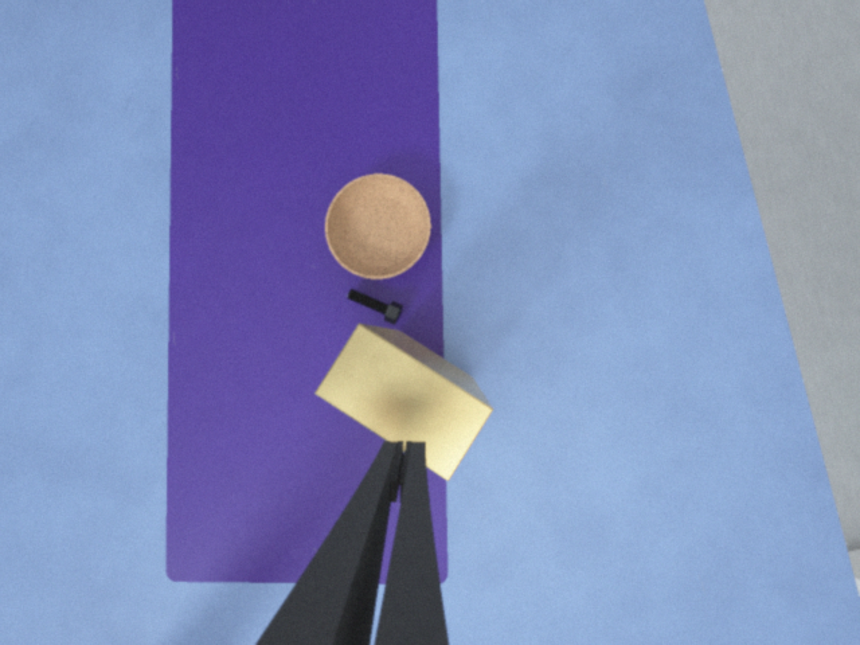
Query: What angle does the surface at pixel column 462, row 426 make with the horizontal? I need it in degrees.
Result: Around 0 deg.
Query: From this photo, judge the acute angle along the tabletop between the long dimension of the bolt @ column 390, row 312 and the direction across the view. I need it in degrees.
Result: Around 24 deg.
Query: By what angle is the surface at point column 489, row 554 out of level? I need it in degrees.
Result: Around 0 deg.
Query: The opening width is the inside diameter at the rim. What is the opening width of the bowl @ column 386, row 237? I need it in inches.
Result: Around 3 in.
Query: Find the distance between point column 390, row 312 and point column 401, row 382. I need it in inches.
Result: Around 6 in.
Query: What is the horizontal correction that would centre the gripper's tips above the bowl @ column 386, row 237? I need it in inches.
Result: Around 5 in.
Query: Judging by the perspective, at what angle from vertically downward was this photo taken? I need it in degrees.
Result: Around 4 deg.
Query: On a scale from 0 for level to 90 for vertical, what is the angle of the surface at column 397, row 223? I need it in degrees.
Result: Around 0 deg.
